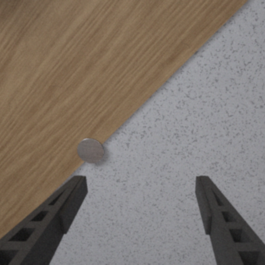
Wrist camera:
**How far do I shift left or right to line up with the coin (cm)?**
left 5.0 cm

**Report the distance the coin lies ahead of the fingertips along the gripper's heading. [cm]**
about 7.1 cm

